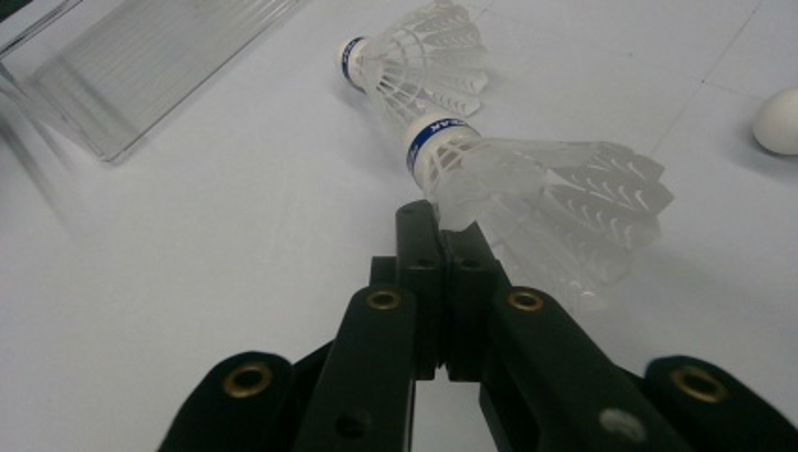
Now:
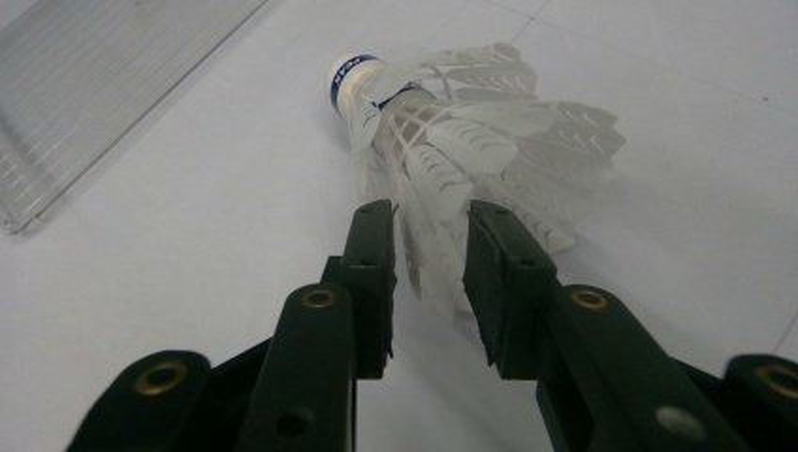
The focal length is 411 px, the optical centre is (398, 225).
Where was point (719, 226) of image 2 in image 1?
[598, 129]
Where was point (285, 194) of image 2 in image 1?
[309, 126]
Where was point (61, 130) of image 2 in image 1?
[138, 94]
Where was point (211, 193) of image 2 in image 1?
[255, 128]
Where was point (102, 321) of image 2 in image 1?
[176, 213]
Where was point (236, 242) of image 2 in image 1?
[274, 157]
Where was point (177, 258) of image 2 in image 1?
[231, 170]
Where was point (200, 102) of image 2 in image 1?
[245, 71]
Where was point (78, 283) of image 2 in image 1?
[156, 191]
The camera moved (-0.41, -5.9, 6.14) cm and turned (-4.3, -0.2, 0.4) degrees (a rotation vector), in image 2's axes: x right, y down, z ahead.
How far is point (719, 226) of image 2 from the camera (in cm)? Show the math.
Match in image 1: (598, 129)
Lens distortion: small
With the camera's turn undone = (598, 129) rotated by (4.3, 0.2, -0.4) degrees = (603, 94)
Shift in y = 94 - 226 = -132 px
Pixels from centre = 94 - 225 = -131 px
Depth = (focal length × move down - pixels from centre × move ahead) / shift = (411 × (-5.9) - (-131) × 6.14) / (-132) = (-2424.9 - (-804.34)) / (-132) = -1620.56 / (-132) = 12.3 cm
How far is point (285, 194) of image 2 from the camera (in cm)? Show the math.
Match in image 1: (309, 126)
Lens distortion: small
With the camera's turn undone = (309, 126) rotated by (4.3, 0.2, -0.4) degrees = (308, 93)
Shift in y = 93 - 194 = -101 px
Pixels from centre = 93 - 225 = -132 px
Depth = (focal length × move down - pixels from centre × move ahead) / shift = (411 × (-5.9) - (-132) × 6.14) / (-101) = (-2424.9 - (-810.48)) / (-101) = -1614.42 / (-101) = 16.0 cm
